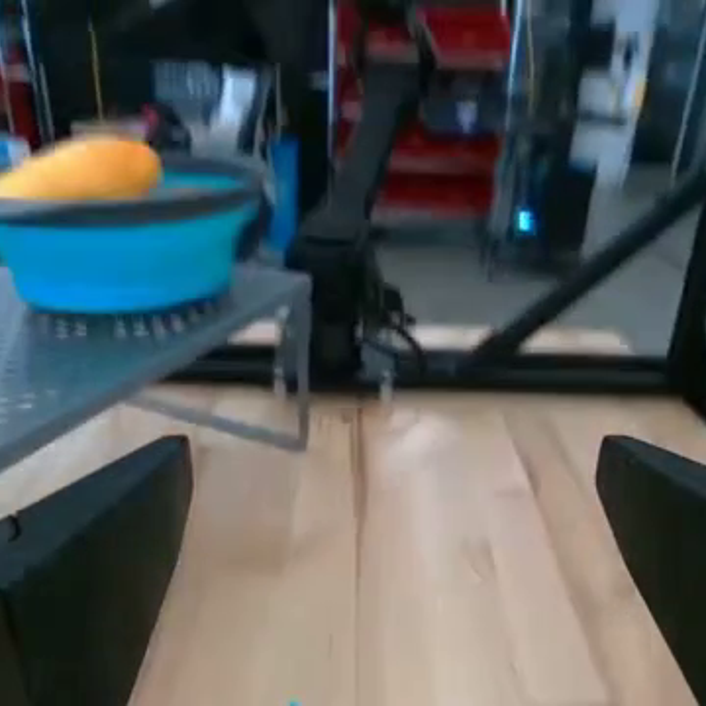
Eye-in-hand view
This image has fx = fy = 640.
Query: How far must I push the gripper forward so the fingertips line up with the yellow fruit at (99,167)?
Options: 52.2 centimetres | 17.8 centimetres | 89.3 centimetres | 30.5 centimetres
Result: 30.5 centimetres
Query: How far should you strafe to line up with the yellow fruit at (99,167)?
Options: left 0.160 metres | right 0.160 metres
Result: left 0.160 metres
